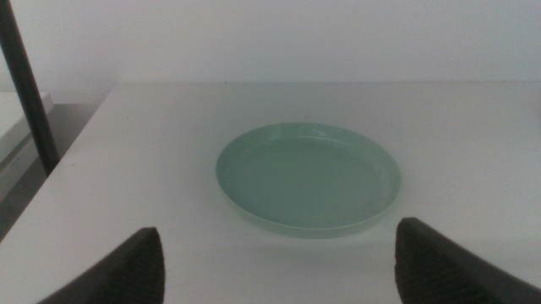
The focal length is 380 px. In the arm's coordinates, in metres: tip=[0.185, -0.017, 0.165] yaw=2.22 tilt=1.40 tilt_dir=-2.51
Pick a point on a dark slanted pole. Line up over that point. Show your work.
Dark slanted pole: at (27, 84)
Where the gripper would land: below the image
Gap right in the image ~ -0.234 m
Gap up in the image ~ 0.269 m
Image right, in the arm's axes = (cos(yaw), sin(yaw)) = (cos(2.22), sin(2.22)) = (-0.605, 0.797)
Image up, in the arm's axes = (-sin(yaw), cos(yaw)) = (-0.797, -0.605)
Move = gap right * image right + gap up * image up = -0.234 * (-0.605, 0.797) + 0.269 * (-0.797, -0.605) = (-0.073, -0.349) m
Goal = tip + move = (0.185, -0.017) + (-0.073, -0.349) = (0.112, -0.366) m
Length of the move = sqrt((-0.073)**2 + (-0.349)**2) = 0.357 m
Lined up already (within 0.02 m)? 0.357 >= 0.02, so no
